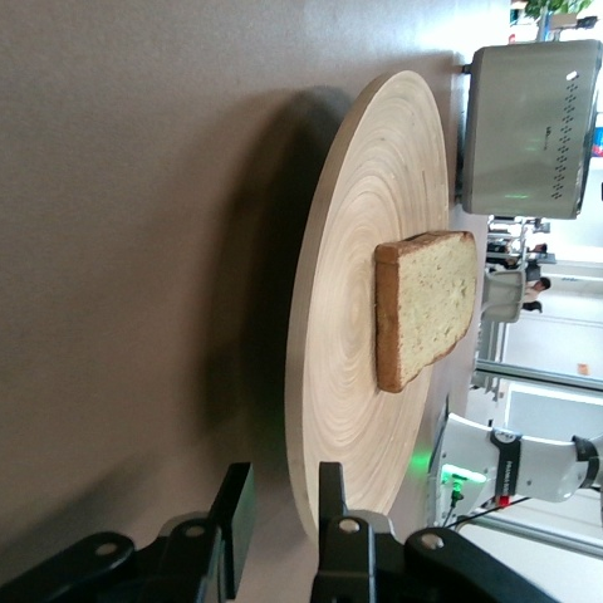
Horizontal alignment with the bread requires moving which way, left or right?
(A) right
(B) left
(A) right
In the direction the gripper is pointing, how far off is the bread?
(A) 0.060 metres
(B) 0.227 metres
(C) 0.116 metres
(B) 0.227 metres
